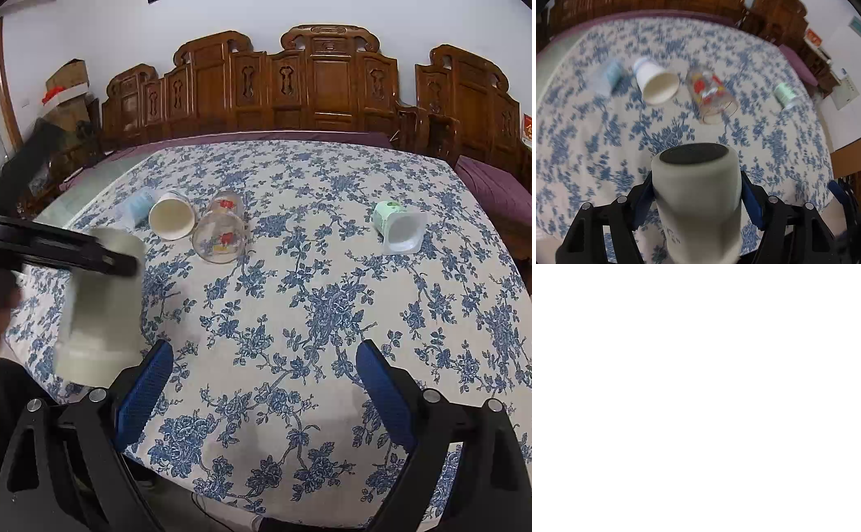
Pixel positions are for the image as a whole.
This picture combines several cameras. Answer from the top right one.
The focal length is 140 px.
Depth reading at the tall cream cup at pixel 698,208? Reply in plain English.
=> It's roughly 76 mm from the lens.
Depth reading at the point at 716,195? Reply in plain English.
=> It's roughly 78 mm from the lens.
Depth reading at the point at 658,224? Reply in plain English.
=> It's roughly 160 mm from the lens.
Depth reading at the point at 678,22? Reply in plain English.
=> It's roughly 431 mm from the lens.
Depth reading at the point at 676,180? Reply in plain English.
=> It's roughly 80 mm from the lens.
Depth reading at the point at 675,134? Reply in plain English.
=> It's roughly 226 mm from the lens.
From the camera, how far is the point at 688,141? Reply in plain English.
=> Somewhere near 226 mm.
